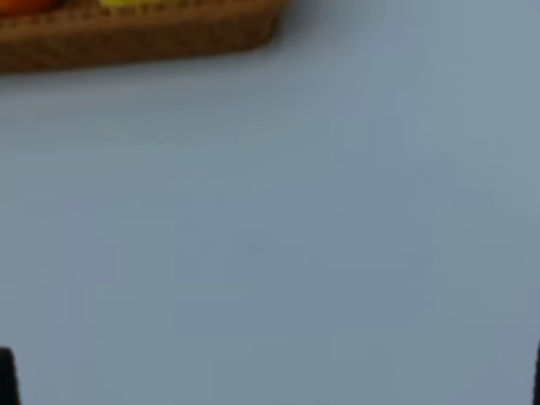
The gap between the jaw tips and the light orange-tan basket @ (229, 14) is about 38 cm.
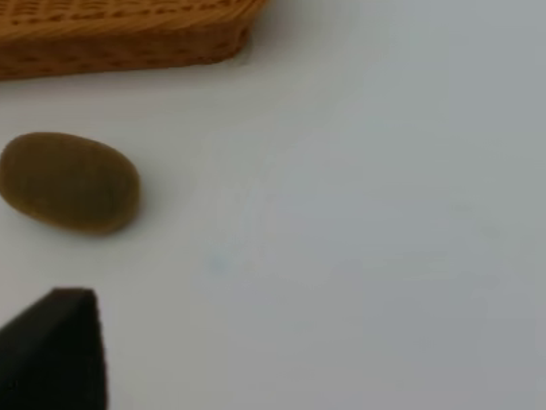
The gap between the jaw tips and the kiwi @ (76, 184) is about 35 cm.
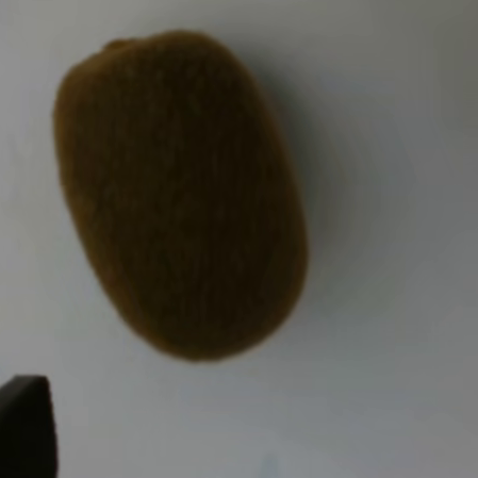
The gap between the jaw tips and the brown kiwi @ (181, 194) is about 5 cm.
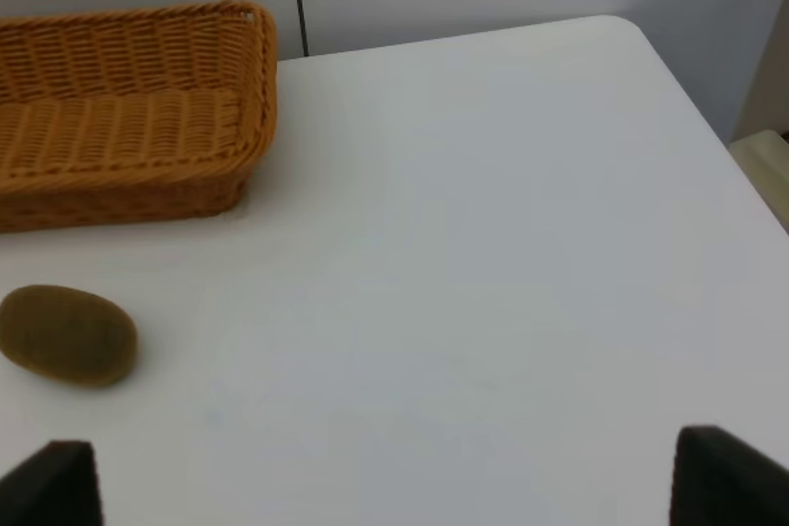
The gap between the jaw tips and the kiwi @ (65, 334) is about 35 cm.
